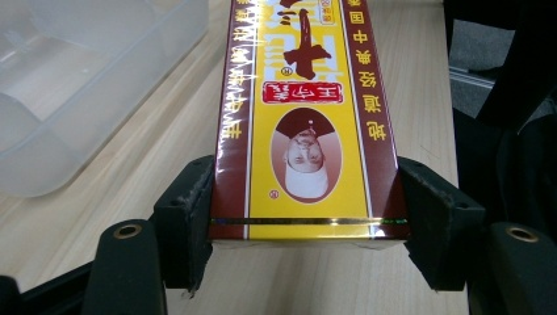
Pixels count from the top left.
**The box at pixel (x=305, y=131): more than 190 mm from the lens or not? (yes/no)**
No

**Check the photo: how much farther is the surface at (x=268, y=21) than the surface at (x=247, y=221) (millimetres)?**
Around 42 mm deeper.

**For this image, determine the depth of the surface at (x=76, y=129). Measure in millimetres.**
Looks like 164 mm.

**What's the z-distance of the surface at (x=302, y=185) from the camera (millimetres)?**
Roughly 79 mm.

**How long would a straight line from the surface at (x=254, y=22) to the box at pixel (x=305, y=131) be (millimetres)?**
roughly 60 mm

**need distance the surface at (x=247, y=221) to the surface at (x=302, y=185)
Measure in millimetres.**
18 mm

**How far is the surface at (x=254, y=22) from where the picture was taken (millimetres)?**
Roughly 119 mm.

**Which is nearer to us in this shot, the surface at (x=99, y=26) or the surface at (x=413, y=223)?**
The surface at (x=413, y=223) is closer.

